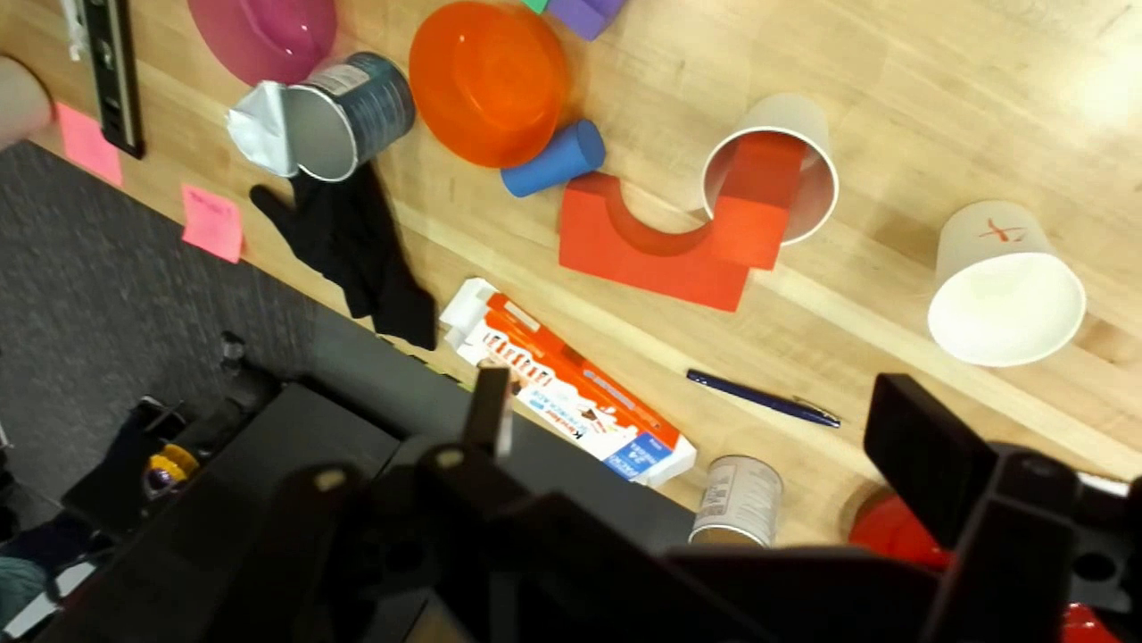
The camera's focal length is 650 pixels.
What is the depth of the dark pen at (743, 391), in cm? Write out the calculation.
Actual span ≈ 14.2 cm
Edge pixels: (686, 372), (840, 423)
Apparent span = √((840 − 686)² + (423 − 372)²) = 162 px
Depth = focal length × actual span ÷ apparent span = 650 × 14.2 ÷ 162 = 57.0 cm
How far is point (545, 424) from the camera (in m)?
0.727
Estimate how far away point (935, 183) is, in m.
0.440
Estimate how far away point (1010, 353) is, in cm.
40.0
